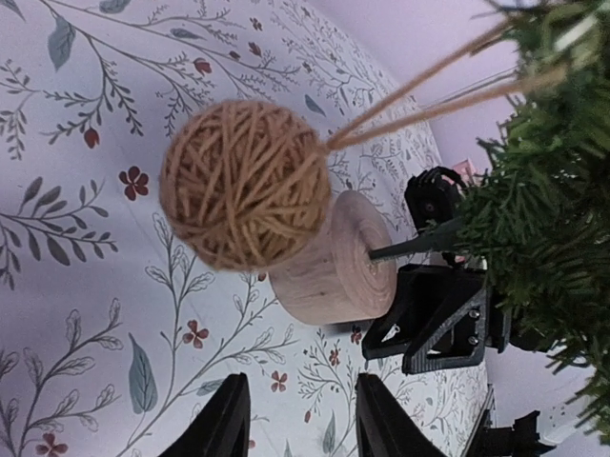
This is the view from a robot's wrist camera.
How far would I have to move to get from the spot at pixel (x=501, y=350) to the spot at pixel (x=190, y=301) in a straight line? Use centimetres. A rough figure will do. Spell it out.
Twenty-two centimetres.

distance from the spot at pixel (x=412, y=46) to the spot at pixel (x=513, y=157)? Use centimetres. A rough figure will do. Spell it out.
Fifty-five centimetres.

What's the straight distance from the spot at pixel (x=148, y=439) over to the spot at pixel (x=134, y=241)? Use centimetres. A rough figure will do. Spell it out.
Nine centimetres.

